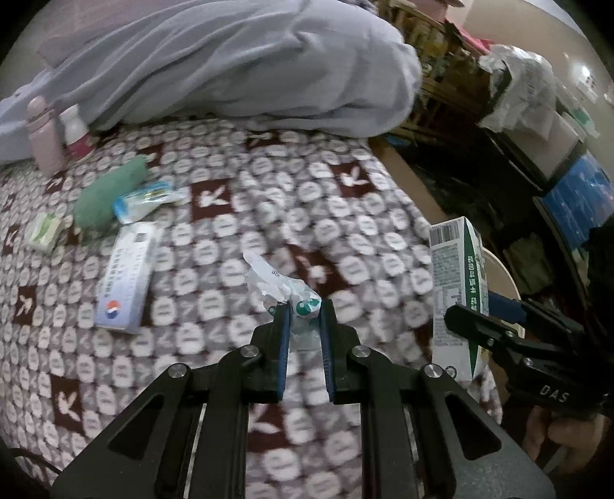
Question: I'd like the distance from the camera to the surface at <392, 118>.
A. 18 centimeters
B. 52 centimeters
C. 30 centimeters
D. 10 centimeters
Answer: C.

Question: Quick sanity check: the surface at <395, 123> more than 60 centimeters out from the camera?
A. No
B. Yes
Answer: A.

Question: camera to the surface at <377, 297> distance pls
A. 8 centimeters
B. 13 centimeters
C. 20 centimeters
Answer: C.

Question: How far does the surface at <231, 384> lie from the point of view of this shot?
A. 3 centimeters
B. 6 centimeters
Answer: B.

